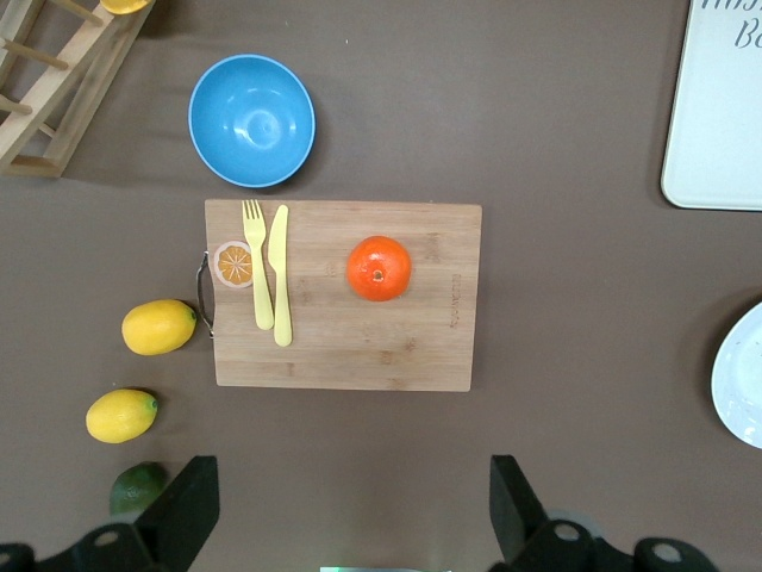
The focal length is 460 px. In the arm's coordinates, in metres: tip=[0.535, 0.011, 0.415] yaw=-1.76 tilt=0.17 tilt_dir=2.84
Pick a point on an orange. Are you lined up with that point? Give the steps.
Orange: pixel (379, 267)
Spot straight below the gripper: (380, 267)
Gap right in the picture: about -0.002 m
Gap up in the picture: about 0.000 m
Picture right, in the arm's axes = (cos(yaw), sin(yaw)) = (cos(-1.76), sin(-1.76)) = (-0.188, -0.982)
Picture up, in the arm's axes = (-sin(yaw), cos(yaw)) = (0.982, -0.188)
Move = gap right * picture right + gap up * picture up = -0.002 * (-0.188, -0.982) + 0.000 * (0.982, -0.188) = (0.000, 0.002) m
Target = tip + move = (0.535, 0.011) + (0.000, 0.002) = (0.535, 0.013) m
Distance to move = sqrt(0.000^2 + 0.002^2) = 0.002 m
Lined up (within 0.02 m)? 0.002 < 0.02, so yes
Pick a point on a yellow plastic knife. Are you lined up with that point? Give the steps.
Yellow plastic knife: pixel (276, 249)
Spot straight below the gripper: (380, 267)
Gap right in the picture: about -0.126 m
Gap up in the picture: about 0.014 m
Picture right, in the arm's axes = (cos(yaw), sin(yaw)) = (cos(-1.76), sin(-1.76)) = (-0.188, -0.982)
Picture up, in the arm's axes = (-sin(yaw), cos(yaw)) = (0.982, -0.188)
Move = gap right * picture right + gap up * picture up = -0.126 * (-0.188, -0.982) + 0.014 * (0.982, -0.188) = (0.037, 0.121) m
Target = tip + move = (0.535, 0.011) + (0.037, 0.121) = (0.572, 0.132) m
Distance to move = sqrt(0.037^2 + 0.121^2) = 0.127 m
Lined up (within 0.02 m)? 0.127 >= 0.02, so no
